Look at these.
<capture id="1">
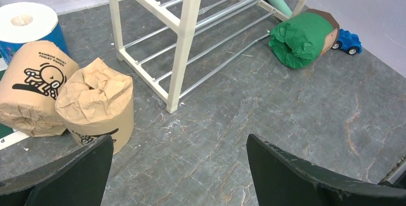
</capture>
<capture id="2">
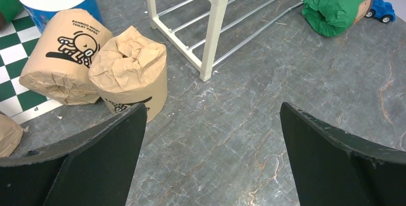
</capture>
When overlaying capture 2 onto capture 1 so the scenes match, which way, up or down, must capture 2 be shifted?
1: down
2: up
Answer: 1
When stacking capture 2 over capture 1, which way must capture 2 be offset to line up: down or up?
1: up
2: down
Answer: 2
